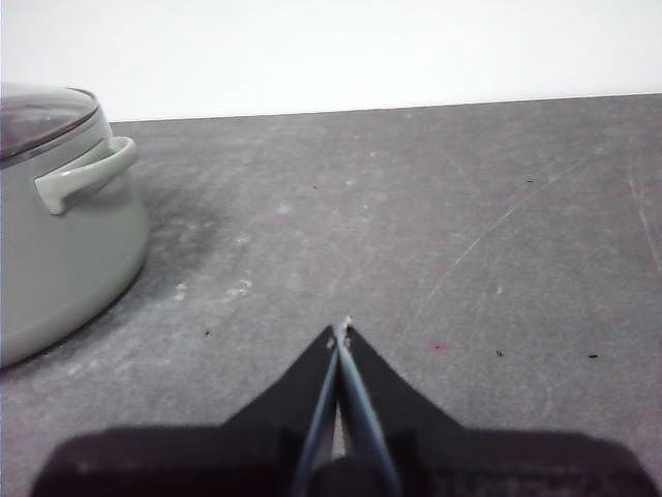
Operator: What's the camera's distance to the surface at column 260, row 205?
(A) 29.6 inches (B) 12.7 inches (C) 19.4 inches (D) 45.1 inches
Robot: C
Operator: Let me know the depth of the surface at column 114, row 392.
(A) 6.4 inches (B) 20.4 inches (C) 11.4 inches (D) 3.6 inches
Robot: C
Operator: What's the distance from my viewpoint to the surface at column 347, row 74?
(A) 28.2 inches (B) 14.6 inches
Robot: A
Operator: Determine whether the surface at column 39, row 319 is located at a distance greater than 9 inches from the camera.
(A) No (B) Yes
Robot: B
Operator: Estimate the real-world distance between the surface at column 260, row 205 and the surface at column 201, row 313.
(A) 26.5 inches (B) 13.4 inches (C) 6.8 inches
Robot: C
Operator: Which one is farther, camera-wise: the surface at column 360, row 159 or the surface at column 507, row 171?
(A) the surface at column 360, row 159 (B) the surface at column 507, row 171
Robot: A
